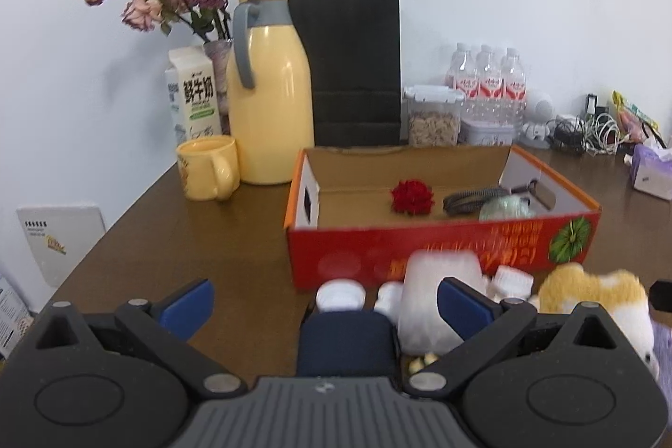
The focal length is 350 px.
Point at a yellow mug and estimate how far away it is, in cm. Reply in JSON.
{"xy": [206, 161], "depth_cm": 48.6}
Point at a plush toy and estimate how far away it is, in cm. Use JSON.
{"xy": [567, 286], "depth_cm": 22.4}
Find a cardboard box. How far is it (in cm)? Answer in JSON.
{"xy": [345, 231], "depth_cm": 28.3}
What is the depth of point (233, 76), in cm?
50.1
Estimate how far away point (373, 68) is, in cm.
62.1
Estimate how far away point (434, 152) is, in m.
0.49
